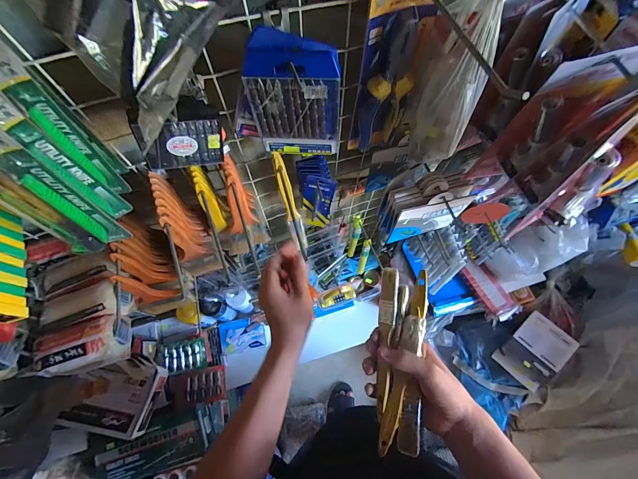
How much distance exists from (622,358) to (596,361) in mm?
68

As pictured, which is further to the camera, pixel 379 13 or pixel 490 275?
pixel 490 275

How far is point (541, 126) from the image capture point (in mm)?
370

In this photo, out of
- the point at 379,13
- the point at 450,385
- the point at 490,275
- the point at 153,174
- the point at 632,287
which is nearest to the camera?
the point at 379,13

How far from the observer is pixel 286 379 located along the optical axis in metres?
0.400

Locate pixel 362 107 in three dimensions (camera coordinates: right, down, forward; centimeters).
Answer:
(5.9, -18.0, 41.3)

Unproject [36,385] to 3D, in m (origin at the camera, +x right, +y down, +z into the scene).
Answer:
(-0.461, 0.238, 0.496)

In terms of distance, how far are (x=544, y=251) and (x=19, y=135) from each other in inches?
44.72

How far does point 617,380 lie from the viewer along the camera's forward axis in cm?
97.9

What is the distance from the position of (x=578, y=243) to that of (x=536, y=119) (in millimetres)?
750

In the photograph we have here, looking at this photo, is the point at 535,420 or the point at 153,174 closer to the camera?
the point at 153,174

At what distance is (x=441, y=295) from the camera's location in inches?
39.78

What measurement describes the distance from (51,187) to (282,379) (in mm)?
322

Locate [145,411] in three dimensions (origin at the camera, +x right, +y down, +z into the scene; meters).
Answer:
(-0.429, 0.426, 0.754)

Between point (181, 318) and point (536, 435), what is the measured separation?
1333mm

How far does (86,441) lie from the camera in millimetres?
793

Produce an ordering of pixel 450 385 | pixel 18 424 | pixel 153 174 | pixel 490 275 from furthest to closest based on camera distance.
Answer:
pixel 490 275, pixel 18 424, pixel 153 174, pixel 450 385

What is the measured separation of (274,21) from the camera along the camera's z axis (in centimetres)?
30.3

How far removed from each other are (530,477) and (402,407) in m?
0.134

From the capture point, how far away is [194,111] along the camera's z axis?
0.971ft

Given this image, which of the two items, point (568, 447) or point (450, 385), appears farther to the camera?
point (568, 447)

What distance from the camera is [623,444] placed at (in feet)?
3.131

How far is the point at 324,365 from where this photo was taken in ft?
4.403
